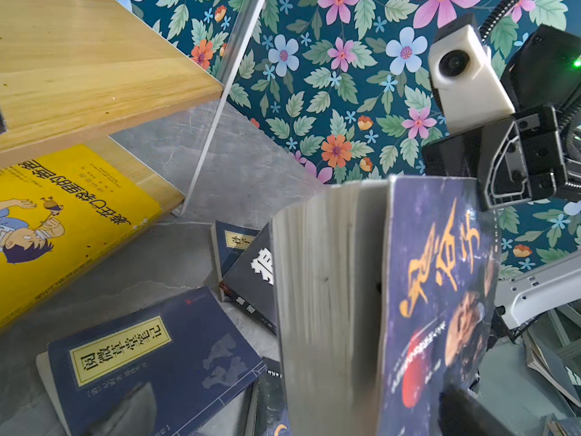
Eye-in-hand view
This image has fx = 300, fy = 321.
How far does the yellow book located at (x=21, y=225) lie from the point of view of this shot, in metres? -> 0.295 m
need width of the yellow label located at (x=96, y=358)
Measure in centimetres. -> 3.1 cm
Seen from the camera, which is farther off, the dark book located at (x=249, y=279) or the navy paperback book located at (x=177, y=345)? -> the dark book
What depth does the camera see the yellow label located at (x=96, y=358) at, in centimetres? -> 27.6 cm
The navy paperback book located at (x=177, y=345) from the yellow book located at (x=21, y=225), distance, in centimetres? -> 18.9 cm
